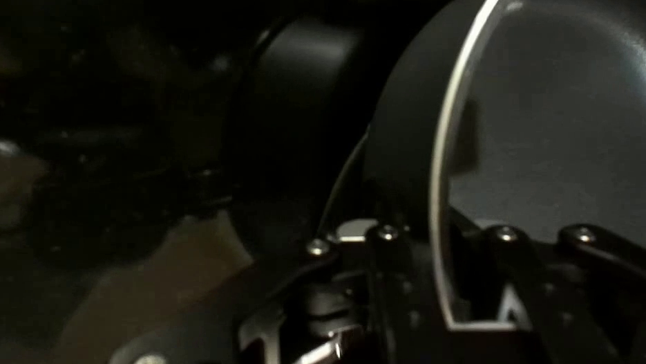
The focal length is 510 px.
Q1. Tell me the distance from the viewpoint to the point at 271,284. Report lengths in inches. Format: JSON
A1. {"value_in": 4.2}

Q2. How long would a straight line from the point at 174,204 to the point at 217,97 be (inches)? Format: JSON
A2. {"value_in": 1.6}

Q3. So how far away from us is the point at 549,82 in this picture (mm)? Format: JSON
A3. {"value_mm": 204}

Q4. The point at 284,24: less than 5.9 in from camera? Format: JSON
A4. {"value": false}

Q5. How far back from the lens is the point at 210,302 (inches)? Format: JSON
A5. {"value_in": 4.0}

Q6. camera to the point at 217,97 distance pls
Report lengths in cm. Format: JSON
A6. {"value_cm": 18.5}

